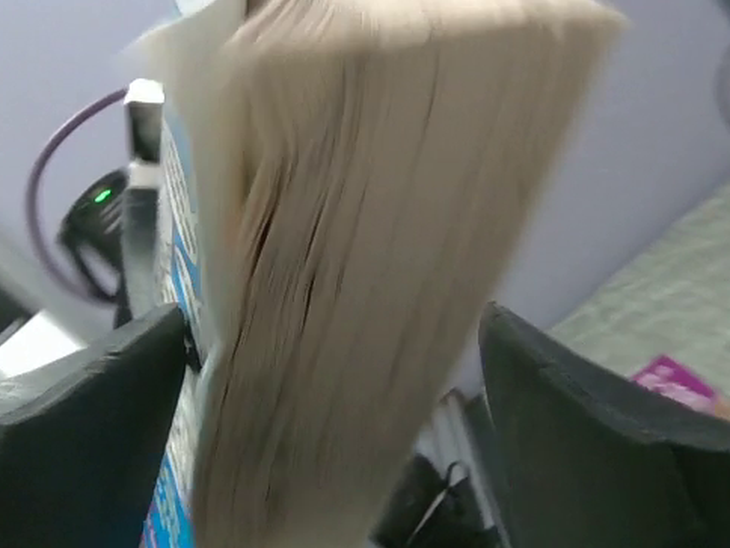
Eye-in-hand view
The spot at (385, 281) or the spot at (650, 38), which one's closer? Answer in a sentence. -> The nearer one is the spot at (385, 281).
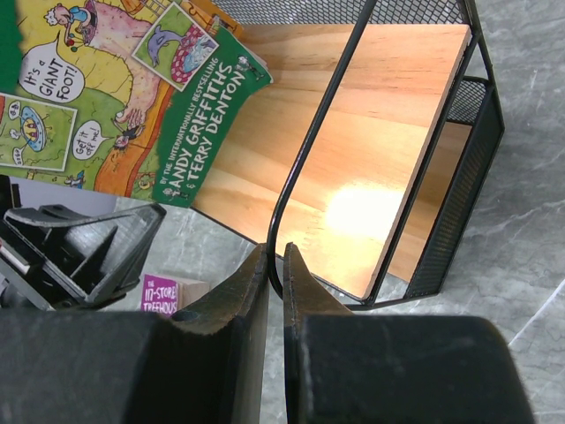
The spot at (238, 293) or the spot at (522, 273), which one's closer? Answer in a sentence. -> The nearer one is the spot at (238, 293).
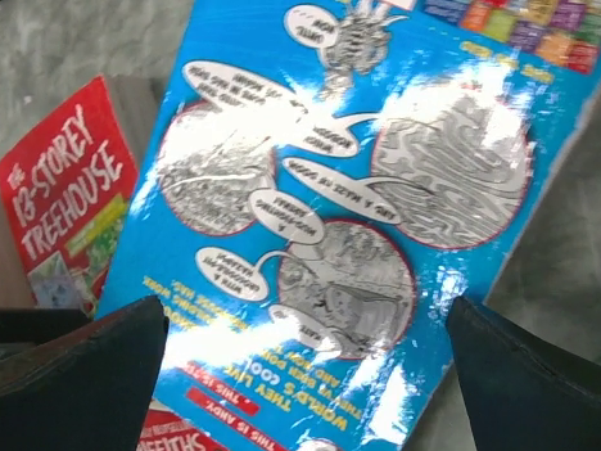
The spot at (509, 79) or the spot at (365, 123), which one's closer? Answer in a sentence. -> The nearer one is the spot at (509, 79).
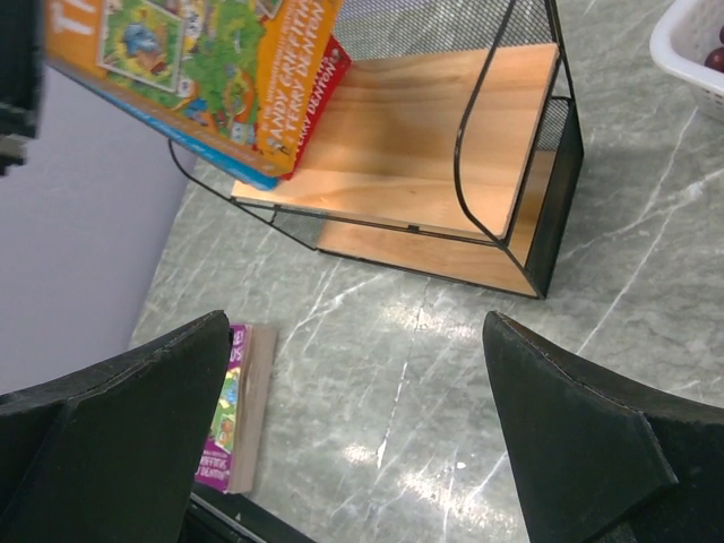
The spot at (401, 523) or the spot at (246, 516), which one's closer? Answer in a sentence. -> The nearer one is the spot at (401, 523).
